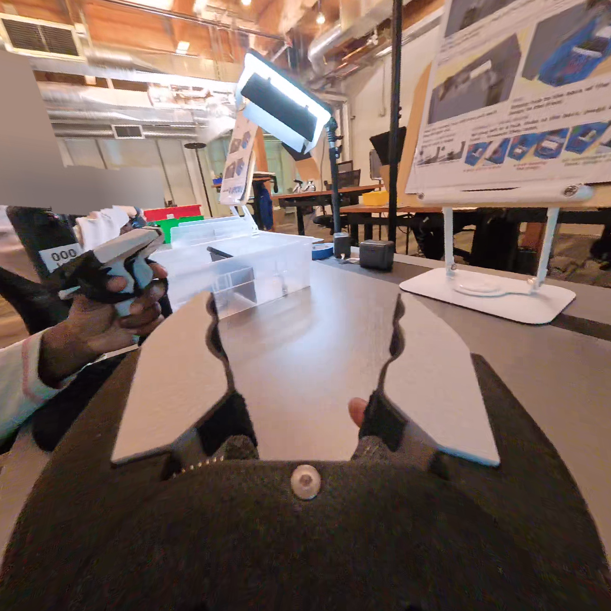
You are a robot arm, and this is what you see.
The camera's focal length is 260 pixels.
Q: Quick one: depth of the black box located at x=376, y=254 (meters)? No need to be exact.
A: 0.60 meters
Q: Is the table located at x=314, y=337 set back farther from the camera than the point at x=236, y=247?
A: no
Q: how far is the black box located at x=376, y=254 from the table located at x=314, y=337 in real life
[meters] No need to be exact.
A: 0.33 meters
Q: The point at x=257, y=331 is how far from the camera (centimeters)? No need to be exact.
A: 39 centimeters
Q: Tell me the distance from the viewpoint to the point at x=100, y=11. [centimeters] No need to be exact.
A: 341 centimeters
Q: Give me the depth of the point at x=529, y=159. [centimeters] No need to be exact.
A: 33 centimeters
